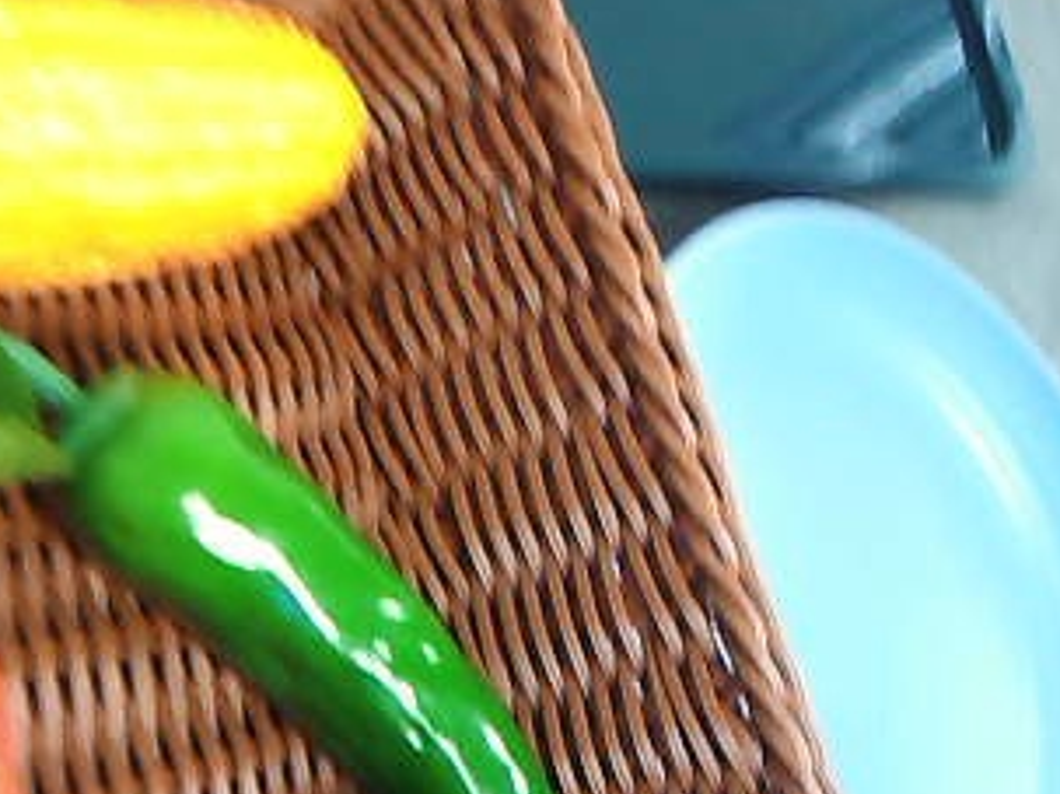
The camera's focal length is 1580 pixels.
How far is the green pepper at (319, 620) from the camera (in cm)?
24.4
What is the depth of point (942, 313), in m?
0.431
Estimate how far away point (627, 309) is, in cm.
27.6
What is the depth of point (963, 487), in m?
0.432
